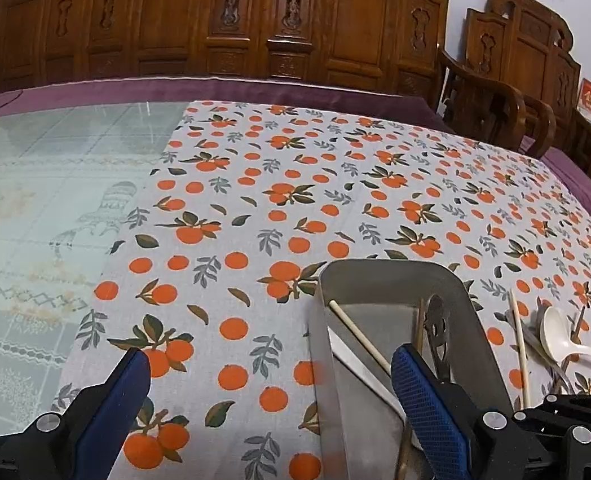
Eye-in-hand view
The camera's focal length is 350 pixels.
Q1. how far away is pixel (154, 396) from the camera in this shot
A1. ~20.7 cm

Q2. need distance pixel (154, 396) to pixel (373, 355)
A2. ~16.5 cm

Q3. What's the distance from my viewpoint to pixel (36, 369)?
A3. ~20.2 cm

Q4. ok so pixel (132, 203) and pixel (373, 355), which one is further away from the camera in this shot
A4. pixel (132, 203)

Q5. Does pixel (91, 218) fall at a range of less than 20 cm from the camera?
A5. nope

Q6. Pixel (259, 438) closer than 10 cm to the lens?
A6. nope

Q7. What depth would a depth sensor at the camera report for pixel (299, 274)?
A7. ~31.5 cm

